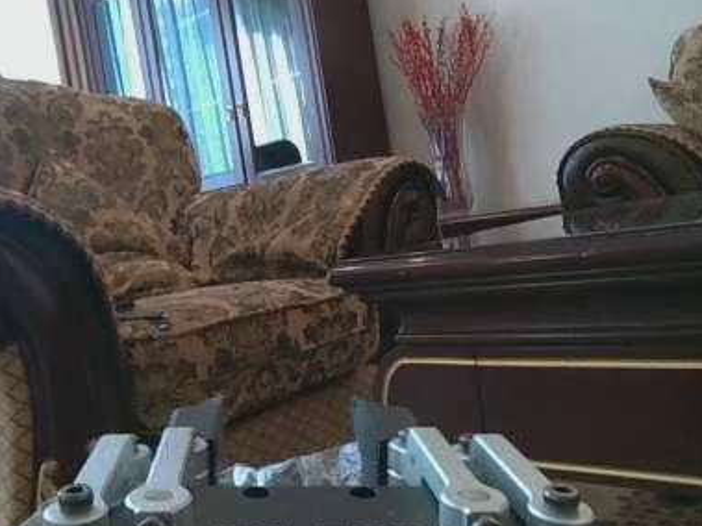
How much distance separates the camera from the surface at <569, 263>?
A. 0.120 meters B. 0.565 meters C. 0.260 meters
B.
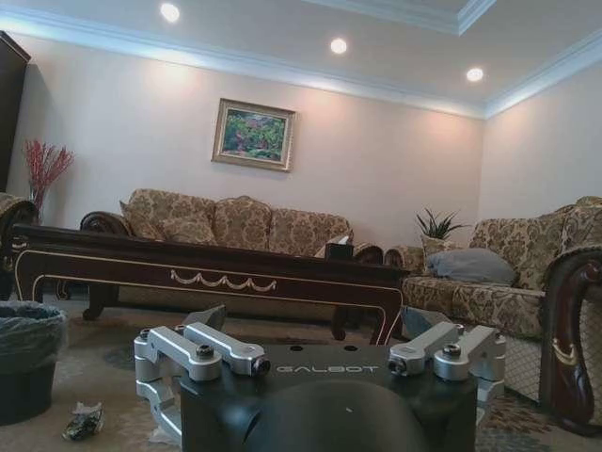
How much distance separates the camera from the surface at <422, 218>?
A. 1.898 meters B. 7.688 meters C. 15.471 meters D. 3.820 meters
D.
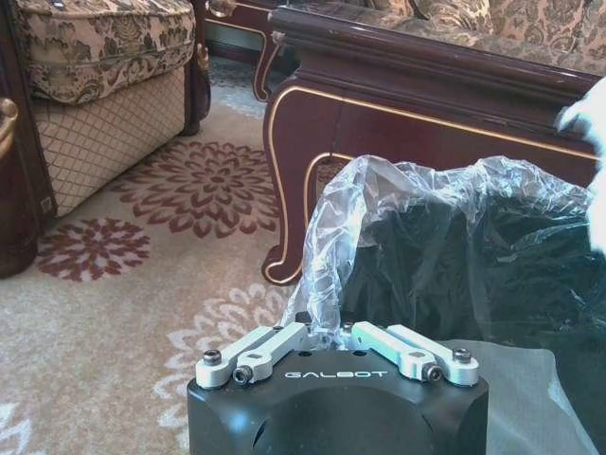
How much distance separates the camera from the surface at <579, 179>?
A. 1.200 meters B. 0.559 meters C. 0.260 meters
B.
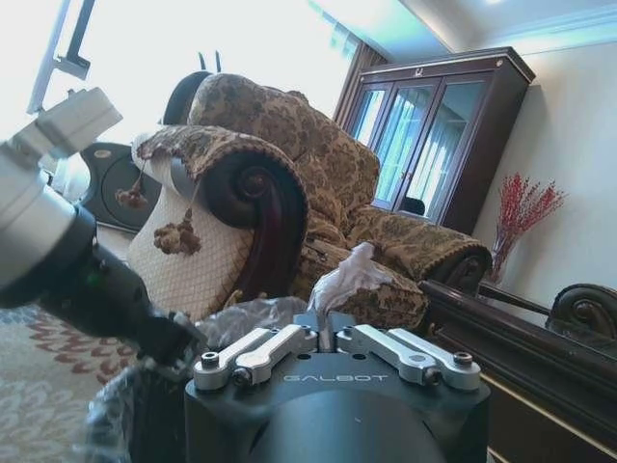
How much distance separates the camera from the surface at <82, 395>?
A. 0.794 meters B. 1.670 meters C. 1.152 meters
A.
